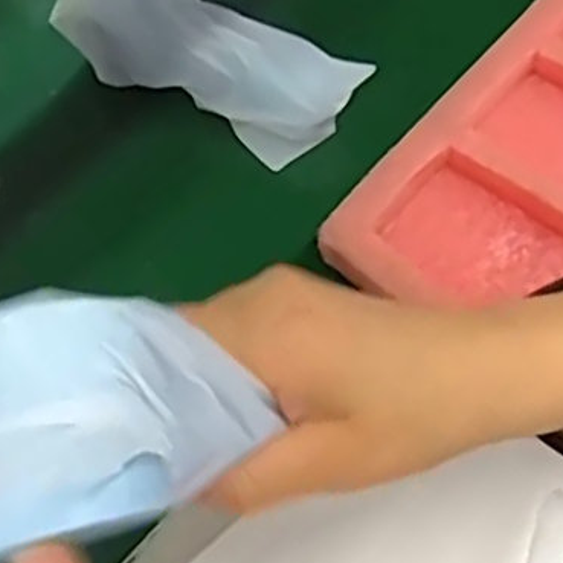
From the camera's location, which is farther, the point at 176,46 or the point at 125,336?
the point at 176,46

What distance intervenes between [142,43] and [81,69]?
6.6 centimetres

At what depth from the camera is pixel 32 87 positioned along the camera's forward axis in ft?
1.885

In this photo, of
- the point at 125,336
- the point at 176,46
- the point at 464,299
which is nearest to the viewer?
the point at 125,336

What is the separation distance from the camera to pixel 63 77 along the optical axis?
0.570 m

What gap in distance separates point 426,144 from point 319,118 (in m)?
0.061

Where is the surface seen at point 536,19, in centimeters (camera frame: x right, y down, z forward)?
(14.5, -15.0, 53.6)

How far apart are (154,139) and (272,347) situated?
0.986 ft

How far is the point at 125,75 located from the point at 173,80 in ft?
0.110

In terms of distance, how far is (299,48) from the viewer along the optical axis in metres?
0.515

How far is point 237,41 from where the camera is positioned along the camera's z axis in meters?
0.513

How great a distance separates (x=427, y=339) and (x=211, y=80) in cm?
27.0

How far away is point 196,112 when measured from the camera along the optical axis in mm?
551

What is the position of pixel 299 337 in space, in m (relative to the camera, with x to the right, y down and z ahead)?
(0.005, 0.017, 0.286)

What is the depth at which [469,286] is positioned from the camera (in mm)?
473

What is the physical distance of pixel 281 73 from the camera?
0.509 meters

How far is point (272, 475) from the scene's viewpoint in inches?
11.62

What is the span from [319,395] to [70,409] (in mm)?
94

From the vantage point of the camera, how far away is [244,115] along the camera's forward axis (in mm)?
528

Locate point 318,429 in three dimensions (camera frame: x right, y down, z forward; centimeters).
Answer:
(1.1, 4.5, 29.5)

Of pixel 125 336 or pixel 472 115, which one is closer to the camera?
pixel 125 336

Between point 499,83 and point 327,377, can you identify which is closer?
point 327,377

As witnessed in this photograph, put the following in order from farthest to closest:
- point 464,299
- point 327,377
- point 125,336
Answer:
point 464,299 > point 327,377 > point 125,336
